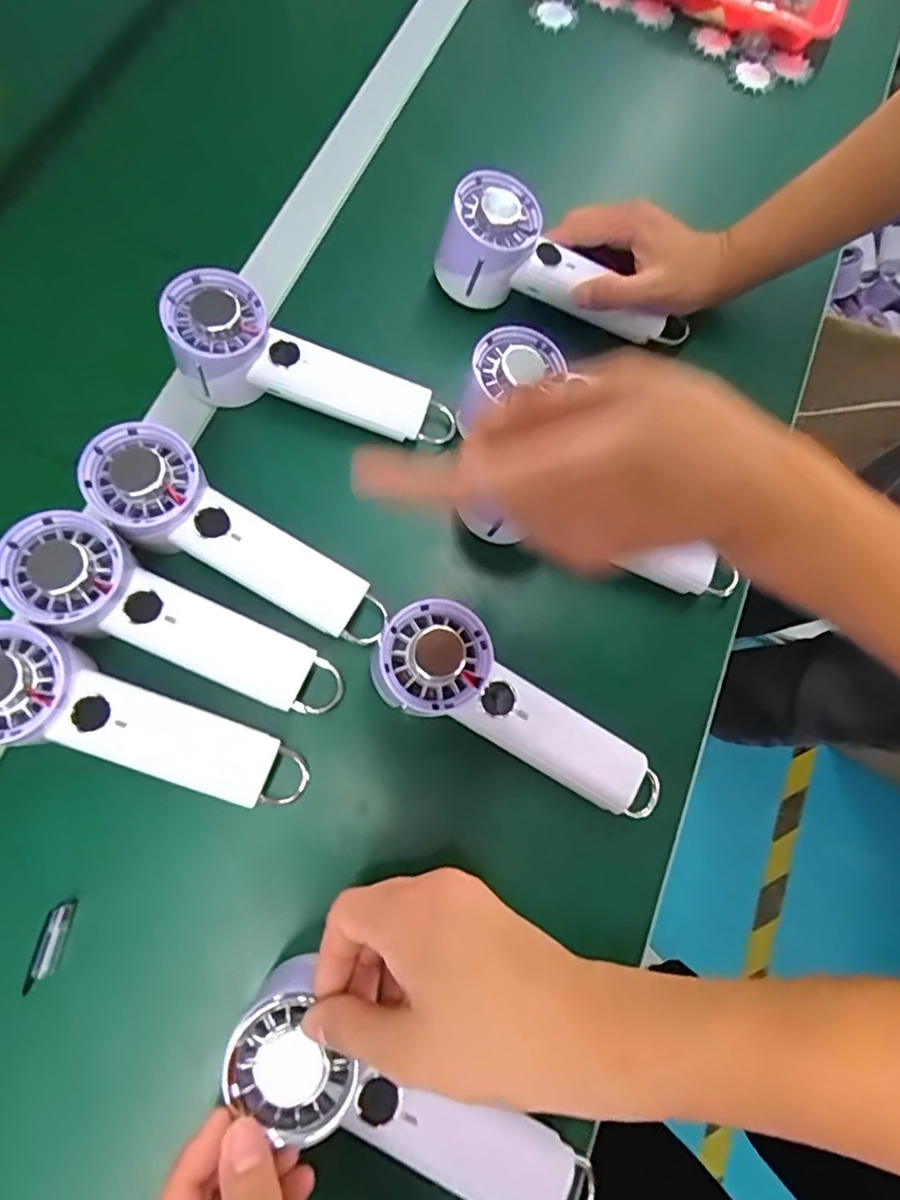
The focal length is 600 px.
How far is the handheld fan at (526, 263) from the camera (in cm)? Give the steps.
Opposite edges: (466, 174), (673, 346)
Actual size ≈ 20.7 cm
Size in pixels = √((673 − 466)² + (346 − 174)²) = 269 px
Distance from the camera = focal length × actual size ÷ size in pixels = 600 × 20.7 ÷ 269 = 46.2 cm
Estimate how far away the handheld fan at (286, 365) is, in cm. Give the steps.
Opposite edges: (170, 280), (446, 444)
Actual size ≈ 22.9 cm
Size in pixels = √((446 − 170)² + (444 − 280)²) = 321 px
Distance from the camera = focal length × actual size ÷ size in pixels = 600 × 22.9 ÷ 321 = 42.8 cm
